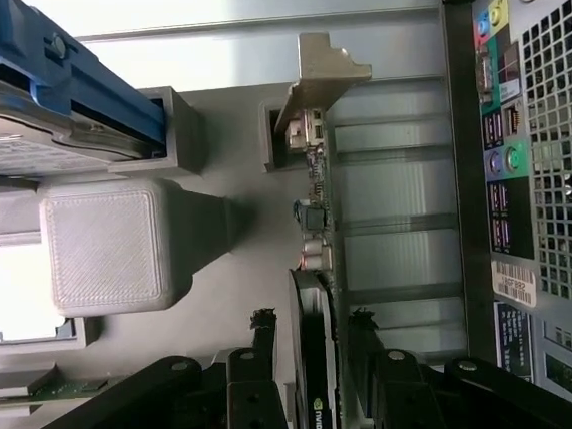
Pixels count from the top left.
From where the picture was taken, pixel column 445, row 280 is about 22.5 cm away.
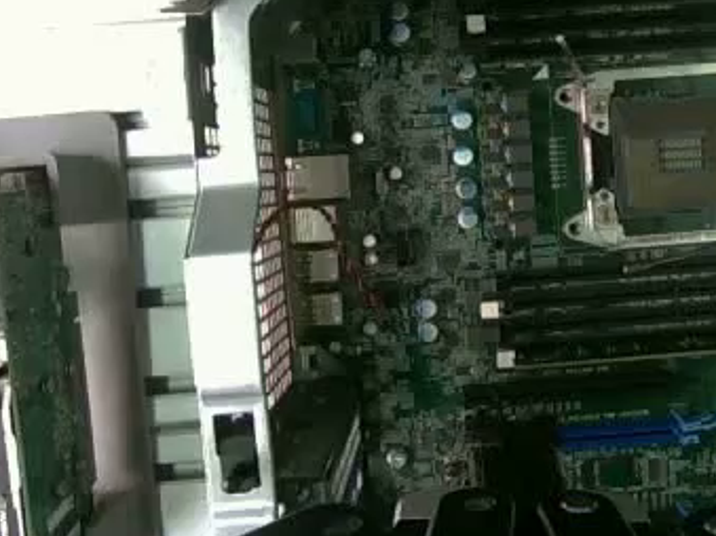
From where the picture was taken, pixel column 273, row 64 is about 31.8 cm away.
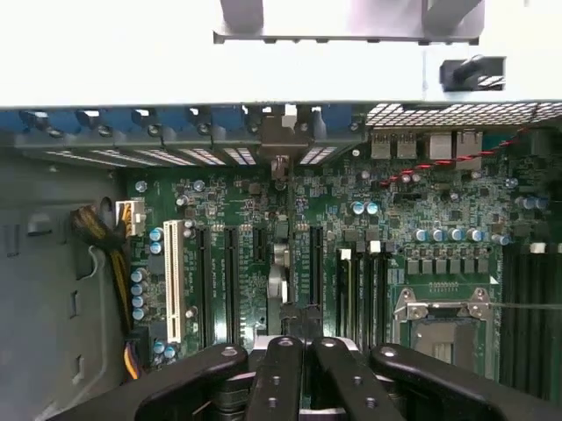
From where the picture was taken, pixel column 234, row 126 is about 13.3 cm away.
